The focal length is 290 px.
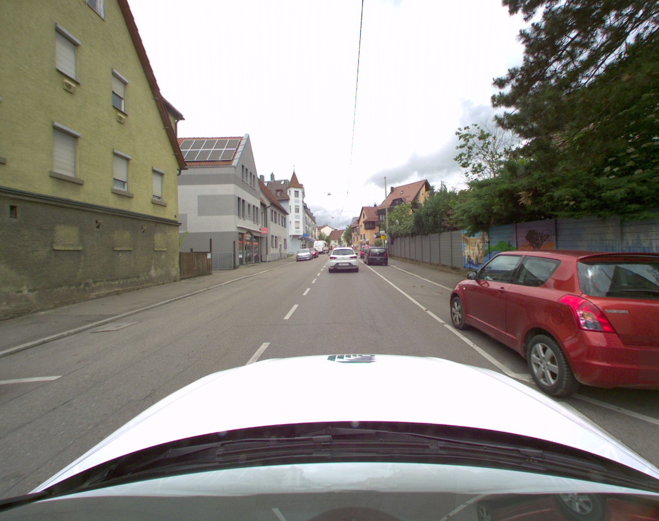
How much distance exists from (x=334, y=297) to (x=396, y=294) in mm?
1893

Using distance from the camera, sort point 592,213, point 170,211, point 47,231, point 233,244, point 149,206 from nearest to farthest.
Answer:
1. point 592,213
2. point 47,231
3. point 149,206
4. point 170,211
5. point 233,244

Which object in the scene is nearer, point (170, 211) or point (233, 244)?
point (170, 211)

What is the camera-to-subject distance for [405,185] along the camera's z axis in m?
68.4

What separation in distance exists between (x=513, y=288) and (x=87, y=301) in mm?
11818

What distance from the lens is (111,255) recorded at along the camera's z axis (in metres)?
10.8

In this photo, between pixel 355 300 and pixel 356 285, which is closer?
pixel 355 300

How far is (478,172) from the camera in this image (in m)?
12.7

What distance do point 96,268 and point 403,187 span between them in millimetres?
66251

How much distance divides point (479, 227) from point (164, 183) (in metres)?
13.8

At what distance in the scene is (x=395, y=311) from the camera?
6.71 meters

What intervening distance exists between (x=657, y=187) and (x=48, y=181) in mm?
14174

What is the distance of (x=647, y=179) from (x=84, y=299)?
1454 centimetres

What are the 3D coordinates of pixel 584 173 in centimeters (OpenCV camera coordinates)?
(587, -197, 623)

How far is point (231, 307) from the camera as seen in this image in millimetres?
8115

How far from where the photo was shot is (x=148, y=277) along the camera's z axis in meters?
12.8

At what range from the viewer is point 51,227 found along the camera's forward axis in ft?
28.3

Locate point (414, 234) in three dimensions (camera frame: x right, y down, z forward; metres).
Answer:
(6.60, -1.99, 22.01)

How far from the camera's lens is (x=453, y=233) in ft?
48.2

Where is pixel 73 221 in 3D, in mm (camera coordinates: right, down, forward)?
(-7714, -1188, 9314)

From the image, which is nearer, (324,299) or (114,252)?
(324,299)

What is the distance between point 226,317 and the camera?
22.7ft

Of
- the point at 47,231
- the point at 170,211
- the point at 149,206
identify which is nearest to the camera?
the point at 47,231
